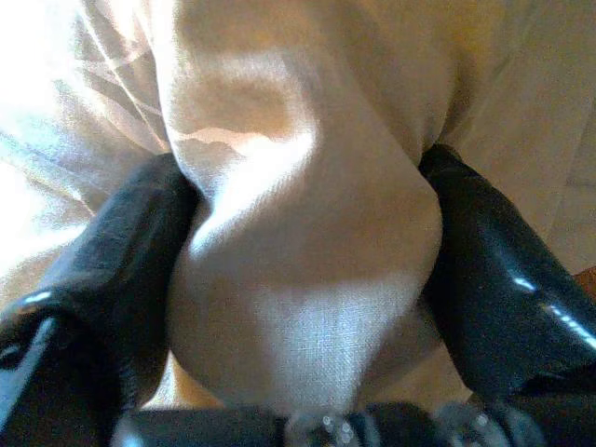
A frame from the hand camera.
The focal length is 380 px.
Q: How far apart, point to point, are the surface at [159, 250] and the surface at [39, 212]? Report lengths in centimetres.
A: 4.9 cm
Q: How far apart, point to point, are the surface at [231, 240] and the surface at [297, 362]? Report lengths in centimetres.
A: 2.4 cm
Q: How far apart, point to point, are the surface at [240, 389] and the surface at [384, 153]? Report lengths in centimetres.
A: 4.9 cm
Q: Could you check which is nearer to the camera, the surface at [159, 250] or the surface at [39, 212]?
A: The surface at [159, 250]
